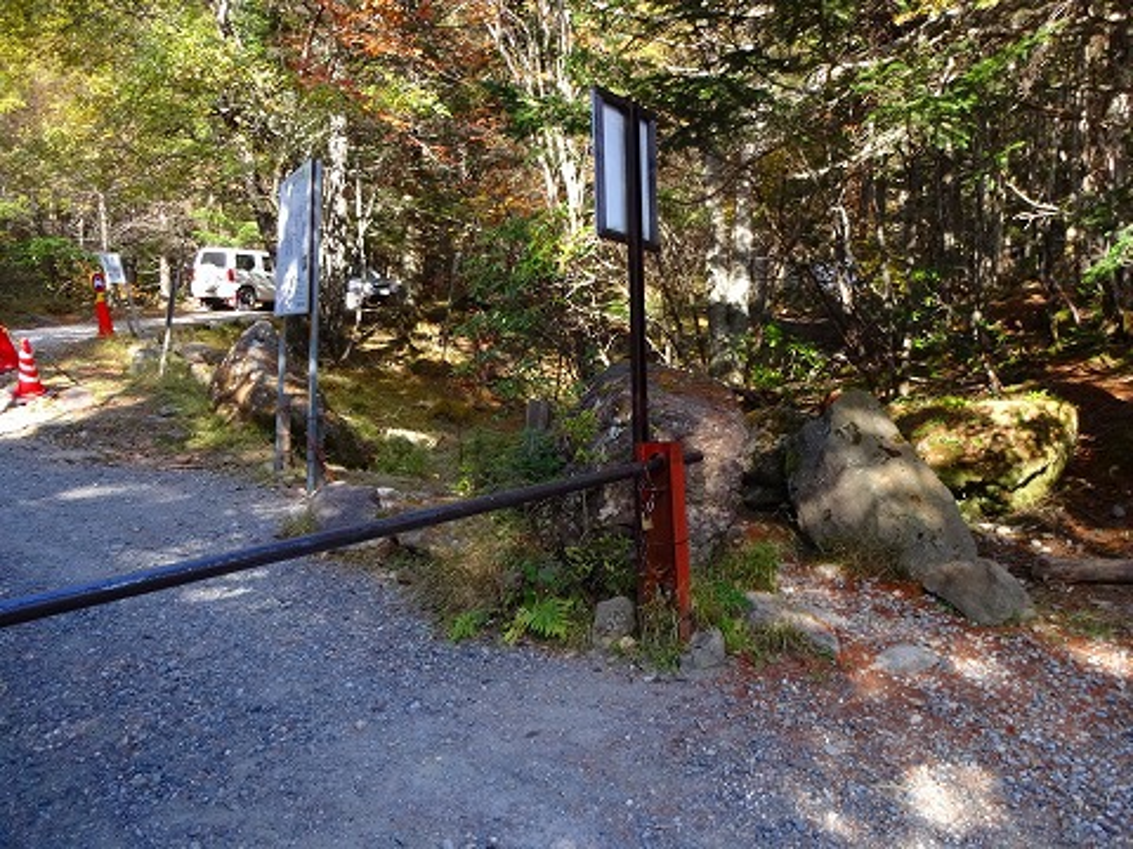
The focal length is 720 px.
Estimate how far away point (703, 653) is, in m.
3.930
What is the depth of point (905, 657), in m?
4.082
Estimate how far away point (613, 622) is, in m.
4.129
